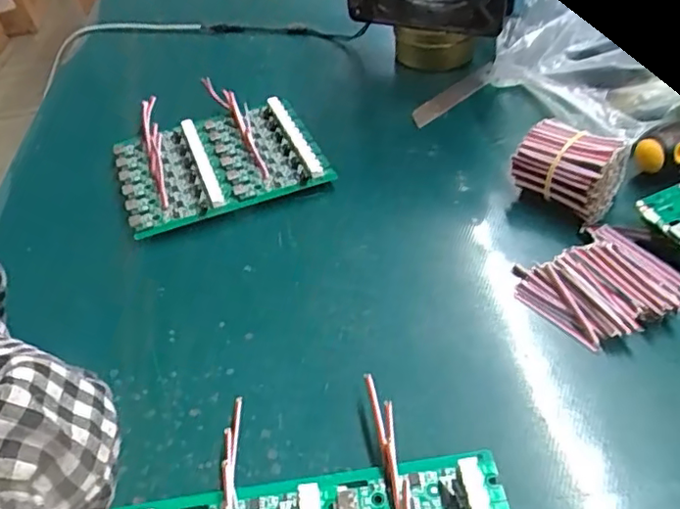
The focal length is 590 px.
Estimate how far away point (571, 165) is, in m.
0.312
